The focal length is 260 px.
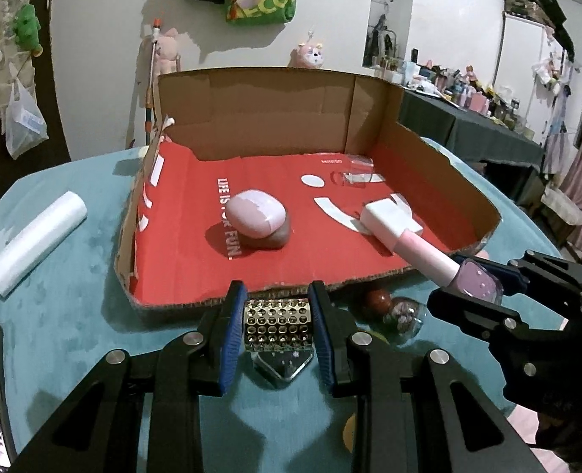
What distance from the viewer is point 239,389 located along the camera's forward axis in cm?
15.1

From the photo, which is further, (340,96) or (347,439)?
(340,96)

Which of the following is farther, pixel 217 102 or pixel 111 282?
pixel 217 102

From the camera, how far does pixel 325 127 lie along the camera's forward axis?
0.377m

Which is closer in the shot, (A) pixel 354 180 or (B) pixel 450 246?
(B) pixel 450 246

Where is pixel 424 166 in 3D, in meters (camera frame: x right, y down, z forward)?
(0.190, -0.097, 0.327)

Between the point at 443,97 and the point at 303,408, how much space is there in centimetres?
153.4

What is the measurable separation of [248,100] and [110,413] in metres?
0.359

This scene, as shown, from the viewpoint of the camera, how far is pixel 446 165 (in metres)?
0.287

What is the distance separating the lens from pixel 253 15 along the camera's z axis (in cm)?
81.9

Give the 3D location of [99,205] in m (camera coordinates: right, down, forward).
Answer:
(-0.244, -0.037, 0.267)

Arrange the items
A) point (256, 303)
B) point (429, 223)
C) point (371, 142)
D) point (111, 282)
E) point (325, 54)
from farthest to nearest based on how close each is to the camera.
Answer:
point (325, 54) > point (371, 142) > point (429, 223) > point (111, 282) > point (256, 303)

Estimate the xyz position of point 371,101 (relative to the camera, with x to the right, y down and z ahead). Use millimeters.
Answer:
(131, -212, 361)

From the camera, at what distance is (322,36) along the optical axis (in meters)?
1.060

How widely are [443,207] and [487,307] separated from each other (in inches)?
9.43

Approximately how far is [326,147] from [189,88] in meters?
0.229

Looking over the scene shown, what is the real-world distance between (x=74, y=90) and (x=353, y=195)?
1.511m

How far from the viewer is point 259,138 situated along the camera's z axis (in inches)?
14.20

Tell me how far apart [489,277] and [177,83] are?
1.232 feet

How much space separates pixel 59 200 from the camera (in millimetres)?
216

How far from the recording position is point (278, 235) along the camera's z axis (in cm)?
23.8

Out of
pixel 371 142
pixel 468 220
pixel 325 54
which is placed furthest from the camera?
pixel 325 54

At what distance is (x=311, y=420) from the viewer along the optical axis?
0.458 ft
